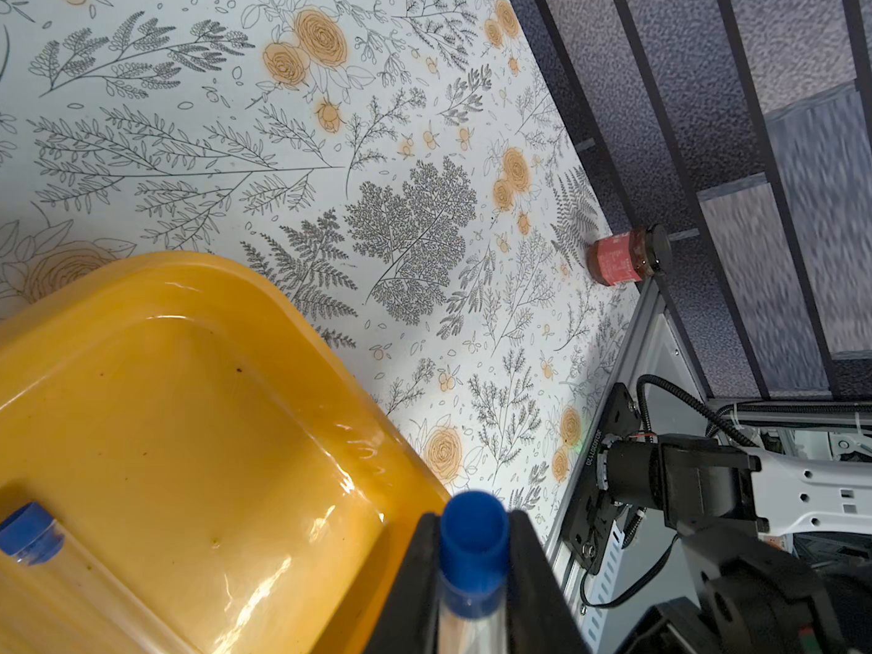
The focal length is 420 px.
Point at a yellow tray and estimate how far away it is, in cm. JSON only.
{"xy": [159, 404], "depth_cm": 20.4}
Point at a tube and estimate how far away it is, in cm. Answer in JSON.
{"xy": [31, 535], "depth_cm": 16.2}
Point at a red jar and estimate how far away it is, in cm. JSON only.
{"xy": [632, 255], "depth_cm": 47.4}
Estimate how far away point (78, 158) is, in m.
0.199
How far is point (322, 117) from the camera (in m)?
0.292
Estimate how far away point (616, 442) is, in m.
0.460
